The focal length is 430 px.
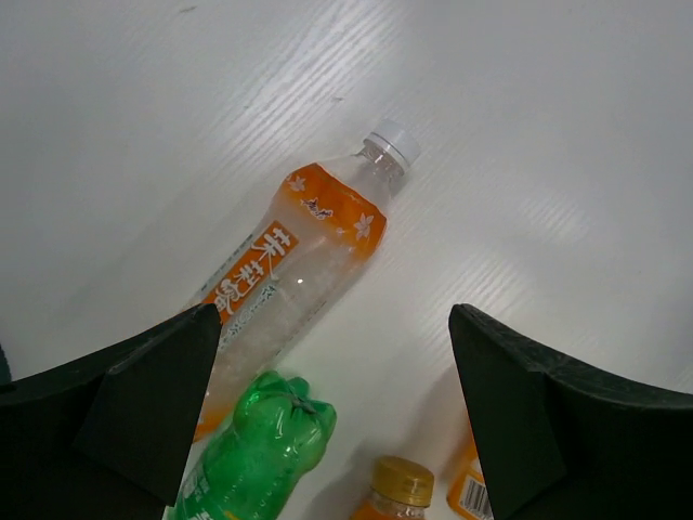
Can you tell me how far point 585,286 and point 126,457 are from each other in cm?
30.6

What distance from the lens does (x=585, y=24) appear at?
0.284 metres

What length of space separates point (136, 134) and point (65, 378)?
22.4 centimetres

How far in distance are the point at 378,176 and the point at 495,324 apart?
0.442 ft

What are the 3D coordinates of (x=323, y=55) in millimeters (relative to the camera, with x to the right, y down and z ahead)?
(-17, -135, 270)

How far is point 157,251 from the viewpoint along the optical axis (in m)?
0.272

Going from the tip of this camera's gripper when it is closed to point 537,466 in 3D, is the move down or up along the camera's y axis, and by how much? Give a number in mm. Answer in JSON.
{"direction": "down", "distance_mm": 23}

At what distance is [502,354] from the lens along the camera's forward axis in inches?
3.90

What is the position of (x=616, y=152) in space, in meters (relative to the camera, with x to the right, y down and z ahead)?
(0.188, -0.080, 0.295)

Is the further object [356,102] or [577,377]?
[356,102]

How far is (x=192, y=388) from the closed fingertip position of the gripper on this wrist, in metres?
0.052

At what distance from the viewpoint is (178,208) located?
0.887ft

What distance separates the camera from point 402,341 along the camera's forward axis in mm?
293

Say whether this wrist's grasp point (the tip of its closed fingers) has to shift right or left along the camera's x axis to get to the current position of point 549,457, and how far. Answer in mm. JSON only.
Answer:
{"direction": "right", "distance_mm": 43}

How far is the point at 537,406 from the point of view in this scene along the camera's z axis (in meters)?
0.082

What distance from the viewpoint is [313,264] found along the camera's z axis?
22.2 cm

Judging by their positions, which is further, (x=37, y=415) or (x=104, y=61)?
(x=104, y=61)

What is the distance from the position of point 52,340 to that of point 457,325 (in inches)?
10.36

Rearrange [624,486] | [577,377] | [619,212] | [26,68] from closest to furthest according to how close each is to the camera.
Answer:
[624,486]
[577,377]
[26,68]
[619,212]

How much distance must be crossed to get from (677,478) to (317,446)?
0.221 metres

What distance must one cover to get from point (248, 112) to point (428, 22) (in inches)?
5.15

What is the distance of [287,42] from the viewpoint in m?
0.267

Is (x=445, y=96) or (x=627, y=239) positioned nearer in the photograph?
(x=445, y=96)

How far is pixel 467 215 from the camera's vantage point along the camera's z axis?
28.9cm

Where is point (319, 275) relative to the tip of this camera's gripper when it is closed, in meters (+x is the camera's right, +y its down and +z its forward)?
(-0.010, -0.011, 0.075)

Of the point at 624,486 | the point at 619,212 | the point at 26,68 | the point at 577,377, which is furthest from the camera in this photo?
the point at 619,212

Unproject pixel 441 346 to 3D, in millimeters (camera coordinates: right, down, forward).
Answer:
(64, 56, 296)
